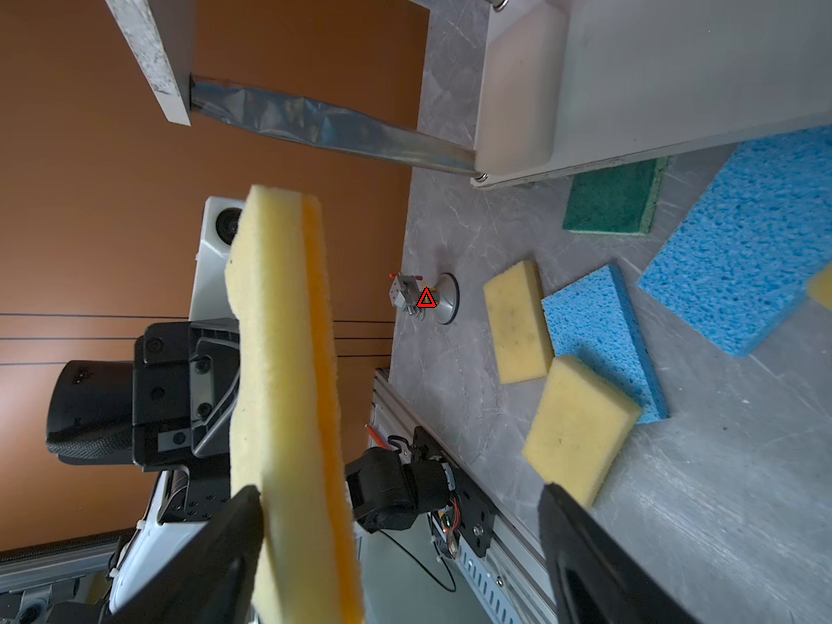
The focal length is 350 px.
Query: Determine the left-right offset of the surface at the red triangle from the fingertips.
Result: 0.043 m to the right
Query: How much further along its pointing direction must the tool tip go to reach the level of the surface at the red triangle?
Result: 0.397 m
